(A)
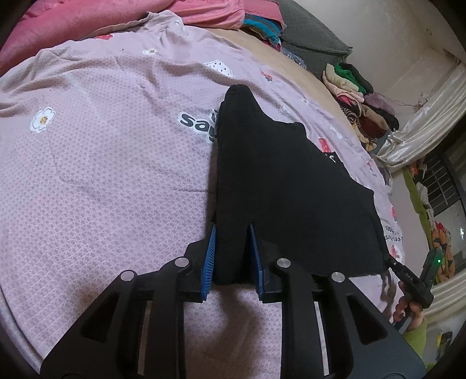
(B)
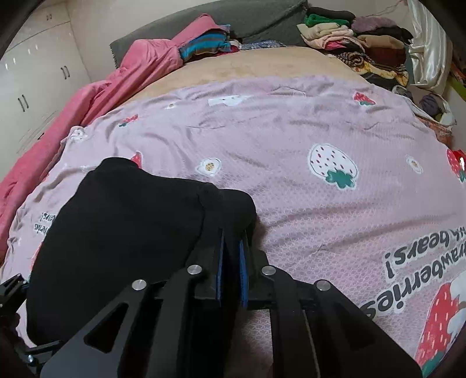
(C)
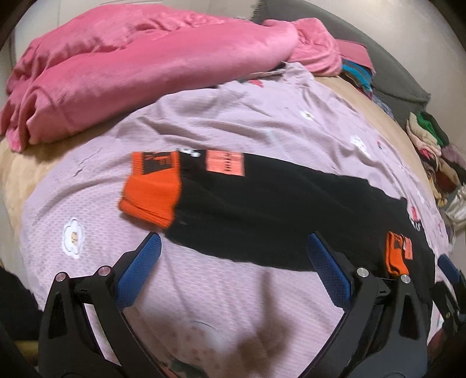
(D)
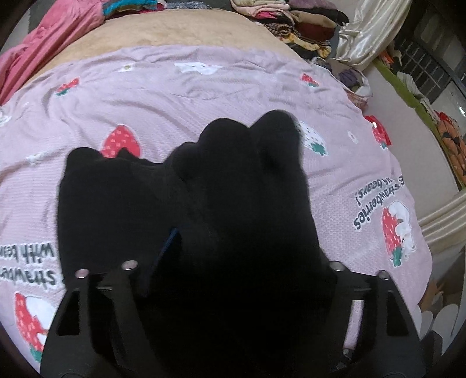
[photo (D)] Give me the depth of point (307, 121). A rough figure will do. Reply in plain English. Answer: The z-distance from the camera to point (307, 121) is 298mm.
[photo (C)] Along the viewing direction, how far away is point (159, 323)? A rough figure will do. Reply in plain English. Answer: Point (159, 323) appears at a camera distance of 90mm.
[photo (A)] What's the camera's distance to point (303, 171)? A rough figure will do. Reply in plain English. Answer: Point (303, 171) has a depth from the camera of 228mm.
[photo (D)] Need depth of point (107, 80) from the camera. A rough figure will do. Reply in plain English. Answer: The distance from the camera to point (107, 80) is 233mm.
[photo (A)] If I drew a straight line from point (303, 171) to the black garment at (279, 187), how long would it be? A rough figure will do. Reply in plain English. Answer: Point (303, 171) and the black garment at (279, 187) are 66mm apart.
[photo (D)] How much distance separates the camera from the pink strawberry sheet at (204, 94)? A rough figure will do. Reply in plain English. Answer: The range from the camera to the pink strawberry sheet at (204, 94) is 258mm.
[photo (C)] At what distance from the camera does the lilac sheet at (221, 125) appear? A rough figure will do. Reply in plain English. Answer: The lilac sheet at (221, 125) sits 239mm from the camera.
